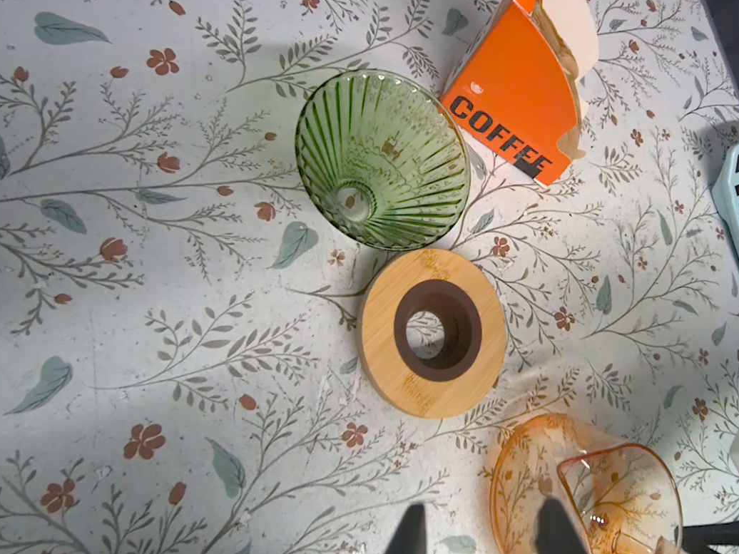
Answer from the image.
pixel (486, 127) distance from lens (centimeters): 35
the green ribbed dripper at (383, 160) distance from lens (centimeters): 31
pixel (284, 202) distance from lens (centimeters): 32
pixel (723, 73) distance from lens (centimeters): 50
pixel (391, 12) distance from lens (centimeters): 37
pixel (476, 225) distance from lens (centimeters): 36
